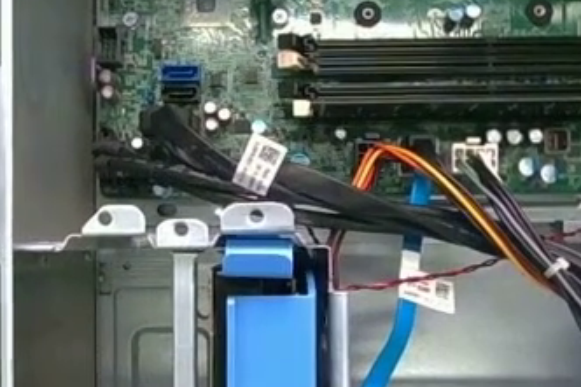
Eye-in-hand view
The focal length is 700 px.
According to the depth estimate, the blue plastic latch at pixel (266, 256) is 16 cm from the camera.
